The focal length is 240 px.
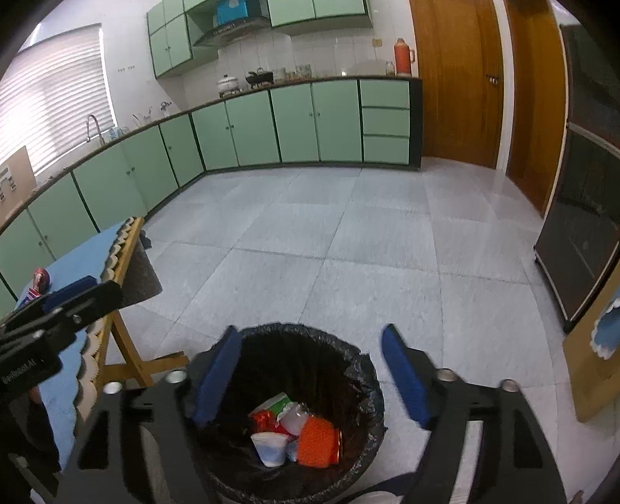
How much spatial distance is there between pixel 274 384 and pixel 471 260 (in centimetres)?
95.2

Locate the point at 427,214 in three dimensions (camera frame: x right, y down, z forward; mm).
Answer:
(661, -220, 1233)

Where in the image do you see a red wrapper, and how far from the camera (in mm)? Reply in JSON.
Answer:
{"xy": [263, 420], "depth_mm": 444}

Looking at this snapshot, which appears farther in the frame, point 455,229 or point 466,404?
point 455,229

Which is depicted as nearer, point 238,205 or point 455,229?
point 455,229

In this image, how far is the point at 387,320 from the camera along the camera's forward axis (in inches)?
29.51

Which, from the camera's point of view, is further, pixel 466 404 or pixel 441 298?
pixel 441 298

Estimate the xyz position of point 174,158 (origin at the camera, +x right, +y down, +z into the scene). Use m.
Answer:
(-1.290, -0.912, 1.921)

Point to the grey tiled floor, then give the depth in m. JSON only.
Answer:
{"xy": [350, 252], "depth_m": 1.052}

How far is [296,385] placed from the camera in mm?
472

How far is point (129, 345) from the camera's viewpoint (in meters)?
0.364

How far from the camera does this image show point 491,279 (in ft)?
2.644

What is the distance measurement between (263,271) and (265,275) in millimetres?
26

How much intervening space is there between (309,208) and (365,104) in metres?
0.963

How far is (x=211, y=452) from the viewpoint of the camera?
272 mm

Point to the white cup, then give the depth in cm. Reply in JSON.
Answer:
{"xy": [270, 448], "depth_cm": 37.9}

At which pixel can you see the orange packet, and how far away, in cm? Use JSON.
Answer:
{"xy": [318, 442], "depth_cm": 37.3}

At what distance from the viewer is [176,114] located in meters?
1.796

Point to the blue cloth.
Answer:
[75,263]

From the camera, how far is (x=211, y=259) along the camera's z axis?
1.143 metres

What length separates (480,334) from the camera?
631mm

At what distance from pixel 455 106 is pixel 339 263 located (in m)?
2.040
